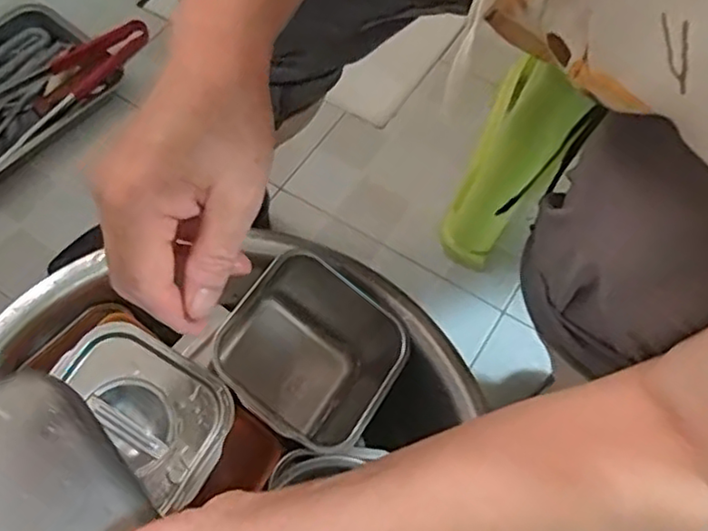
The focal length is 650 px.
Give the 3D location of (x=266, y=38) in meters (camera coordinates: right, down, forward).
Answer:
(-0.039, -0.097, 0.281)

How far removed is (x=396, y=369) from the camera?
1.807ft

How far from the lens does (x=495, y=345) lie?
731 mm

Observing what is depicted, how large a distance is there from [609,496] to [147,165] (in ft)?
0.793

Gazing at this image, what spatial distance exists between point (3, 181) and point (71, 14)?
0.309m

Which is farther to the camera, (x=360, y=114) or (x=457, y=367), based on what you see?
(x=360, y=114)

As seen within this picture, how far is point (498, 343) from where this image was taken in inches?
28.79

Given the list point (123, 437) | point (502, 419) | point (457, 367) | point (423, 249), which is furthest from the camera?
point (423, 249)

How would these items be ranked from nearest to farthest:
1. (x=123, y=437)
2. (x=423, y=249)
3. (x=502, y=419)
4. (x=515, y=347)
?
(x=502, y=419) → (x=123, y=437) → (x=515, y=347) → (x=423, y=249)

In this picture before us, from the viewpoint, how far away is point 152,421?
505 mm

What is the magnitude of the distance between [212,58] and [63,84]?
644mm

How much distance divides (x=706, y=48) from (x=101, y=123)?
765 millimetres

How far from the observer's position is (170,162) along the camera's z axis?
258mm

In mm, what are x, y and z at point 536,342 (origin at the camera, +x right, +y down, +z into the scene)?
(191, 83, 723)

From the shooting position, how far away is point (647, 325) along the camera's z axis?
12.63 inches

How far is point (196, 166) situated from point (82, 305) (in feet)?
1.242

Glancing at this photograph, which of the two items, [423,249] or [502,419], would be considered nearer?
[502,419]

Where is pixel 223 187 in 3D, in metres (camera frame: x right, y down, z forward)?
(-0.056, -0.033, 0.271)

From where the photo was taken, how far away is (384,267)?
0.792 m

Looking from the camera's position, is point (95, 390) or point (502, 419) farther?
point (95, 390)

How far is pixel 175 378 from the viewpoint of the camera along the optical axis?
20.59 inches

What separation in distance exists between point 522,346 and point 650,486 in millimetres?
439

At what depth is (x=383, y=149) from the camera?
0.860m
